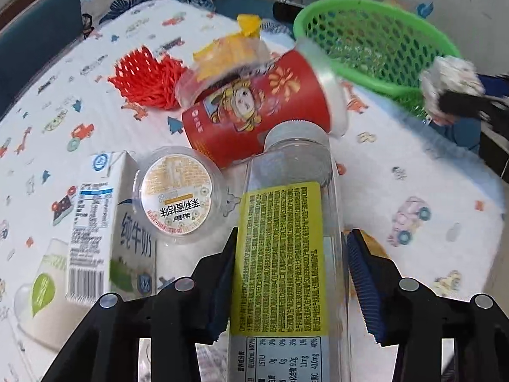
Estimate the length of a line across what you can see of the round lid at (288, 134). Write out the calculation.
True size ≈ 3.4 cm
Endpoints: (266, 135), (326, 133)
Size in pixels = √((326 − 266)² + (135 − 133)²) = 60 px
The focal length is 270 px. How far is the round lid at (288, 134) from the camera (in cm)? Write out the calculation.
Depth = focal length × true size / size in pixels = 270 × 3.4 / 60 = 15.3 cm
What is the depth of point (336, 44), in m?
0.47
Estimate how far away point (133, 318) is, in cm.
6.3
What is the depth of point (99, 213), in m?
0.14
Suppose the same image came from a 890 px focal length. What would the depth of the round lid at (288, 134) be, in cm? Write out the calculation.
Depth = focal length × true size / size in pixels = 890 × 3.4 / 60 = 50.4 cm
